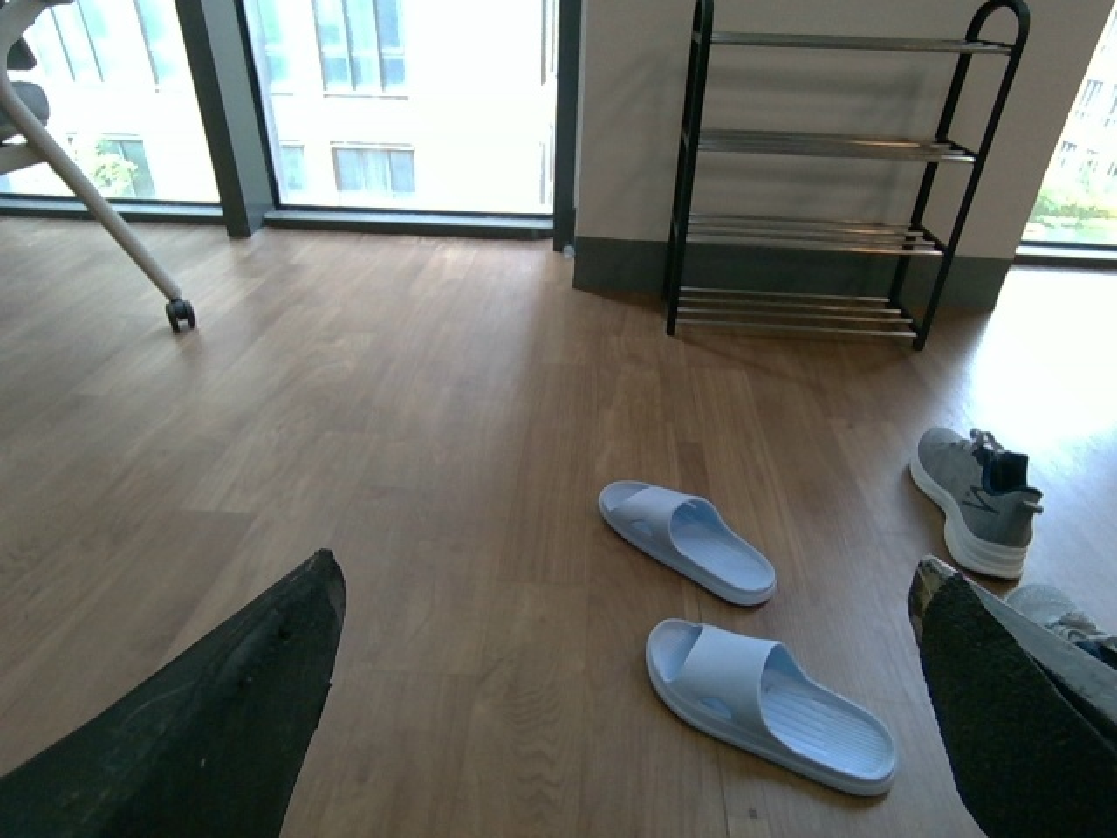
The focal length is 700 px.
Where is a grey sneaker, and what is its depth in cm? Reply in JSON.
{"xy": [974, 479], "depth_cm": 79.6}
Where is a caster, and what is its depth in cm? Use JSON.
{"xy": [180, 309], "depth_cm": 135.4}
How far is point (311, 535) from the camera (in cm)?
82.4
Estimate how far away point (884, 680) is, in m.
0.662
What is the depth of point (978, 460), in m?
0.802
